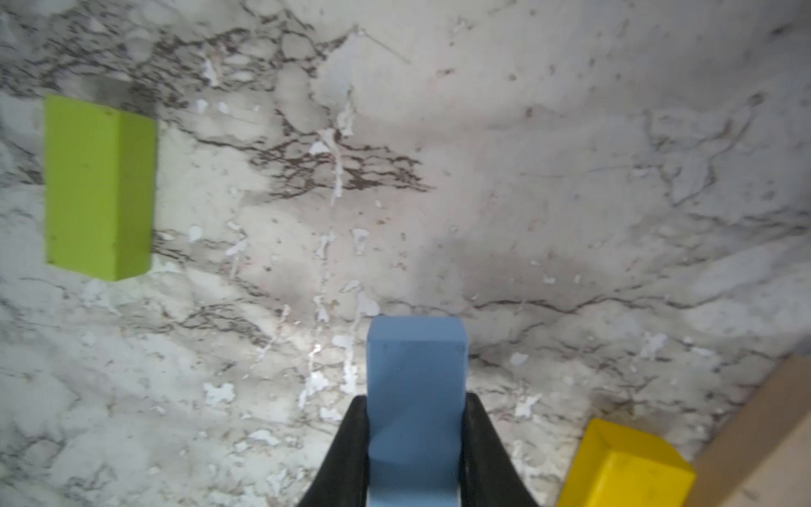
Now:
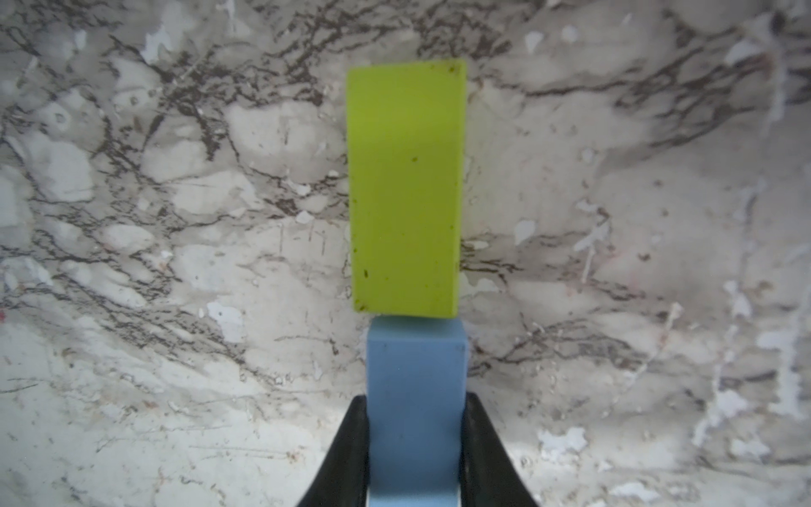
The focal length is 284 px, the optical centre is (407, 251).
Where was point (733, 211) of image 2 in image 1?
[316, 249]
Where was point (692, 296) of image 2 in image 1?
[295, 301]
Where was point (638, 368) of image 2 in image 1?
[265, 346]
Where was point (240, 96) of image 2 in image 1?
[3, 84]
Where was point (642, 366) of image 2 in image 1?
[267, 345]
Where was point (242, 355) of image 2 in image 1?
out of view
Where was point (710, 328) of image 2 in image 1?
[306, 325]
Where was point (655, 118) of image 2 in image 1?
[272, 177]
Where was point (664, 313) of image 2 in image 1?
[280, 310]
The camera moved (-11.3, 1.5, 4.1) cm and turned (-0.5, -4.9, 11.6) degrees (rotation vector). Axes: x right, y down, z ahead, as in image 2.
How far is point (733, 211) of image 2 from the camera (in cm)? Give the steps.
In image 1: (316, 249)
Lens distortion: small
Without the rotation = (316, 249) rotated by (0.5, 4.9, -11.6) degrees = (343, 262)
Shift in x = 343 − 733 = -390 px
Pixels from centre = 343 − 407 = -64 px
Depth = (focal length × move right − pixels from centre × move ahead) ÷ shift = (284 × (-11.3) − (-64) × 4.1) ÷ (-390) = (-3209.2 − (-262.4)) ÷ (-390) = -2946.8 ÷ (-390) = 7.6 cm
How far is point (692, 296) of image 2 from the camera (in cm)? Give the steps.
In image 1: (295, 301)
Lens distortion: small
Without the rotation = (295, 301) rotated by (0.5, 4.9, -11.6) degrees = (334, 316)
Shift in x = 334 − 692 = -358 px
Pixels from centre = 334 − 407 = -73 px
Depth = (focal length × move right − pixels from centre × move ahead) ÷ shift = (284 × (-11.3) − (-73) × 4.1) ÷ (-358) = (-3209.2 − (-299.3)) ÷ (-358) = -2909.9 ÷ (-358) = 8.1 cm
